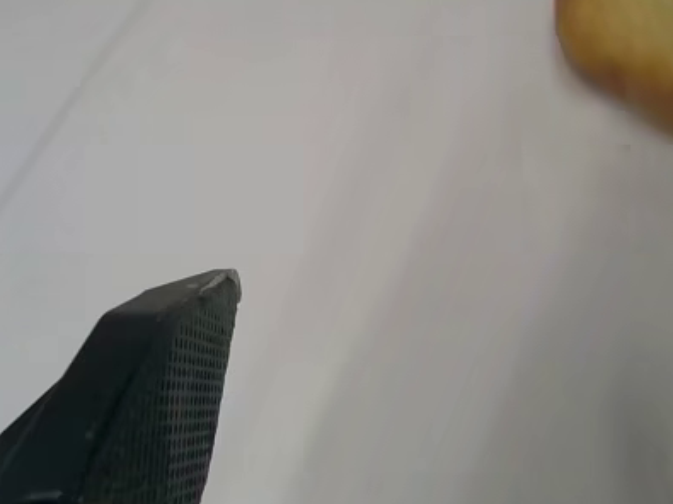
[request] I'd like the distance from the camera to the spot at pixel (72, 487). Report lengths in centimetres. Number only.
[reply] 6.0
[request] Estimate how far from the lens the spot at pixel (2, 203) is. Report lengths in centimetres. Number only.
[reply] 28.3
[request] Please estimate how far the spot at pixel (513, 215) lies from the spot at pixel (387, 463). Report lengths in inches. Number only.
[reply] 3.0
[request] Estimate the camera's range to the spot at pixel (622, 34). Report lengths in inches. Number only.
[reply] 6.9
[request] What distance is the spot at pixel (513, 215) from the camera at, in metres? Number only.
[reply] 0.190
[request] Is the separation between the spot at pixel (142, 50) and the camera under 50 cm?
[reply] Yes.
